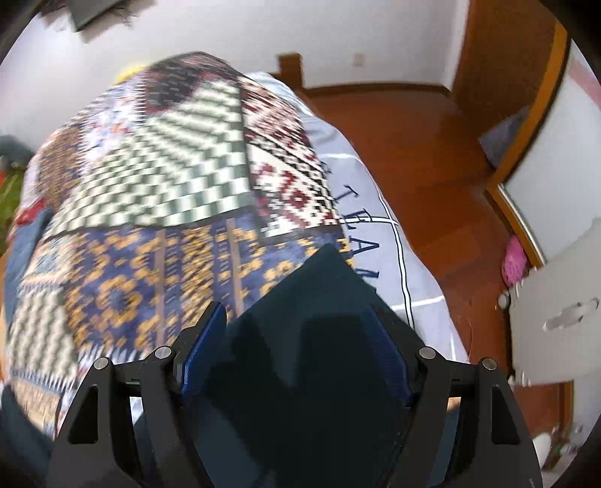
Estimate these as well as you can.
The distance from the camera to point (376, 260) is 7.8 inches.
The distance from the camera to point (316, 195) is 8.4 inches.
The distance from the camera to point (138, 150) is 9.6 inches.
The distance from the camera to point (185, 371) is 2.5 inches.
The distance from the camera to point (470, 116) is 44.2 inches.
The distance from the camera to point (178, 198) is 8.6 inches.
